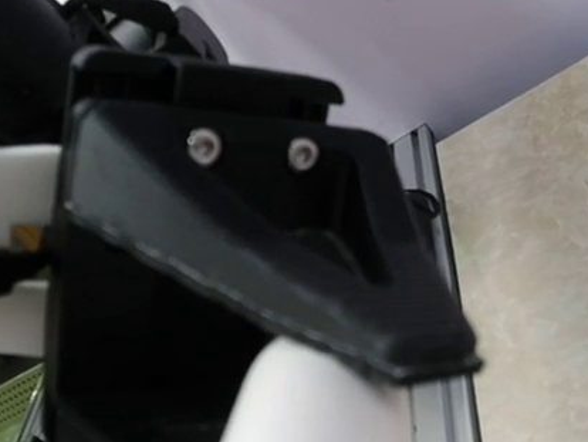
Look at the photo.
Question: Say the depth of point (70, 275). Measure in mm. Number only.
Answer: 140

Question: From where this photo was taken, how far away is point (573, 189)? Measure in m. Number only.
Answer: 0.539

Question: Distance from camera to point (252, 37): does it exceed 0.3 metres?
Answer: yes

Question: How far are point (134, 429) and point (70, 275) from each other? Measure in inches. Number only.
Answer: 1.3

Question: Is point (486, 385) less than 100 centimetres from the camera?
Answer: yes

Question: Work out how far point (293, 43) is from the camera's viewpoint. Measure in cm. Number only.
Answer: 72.0

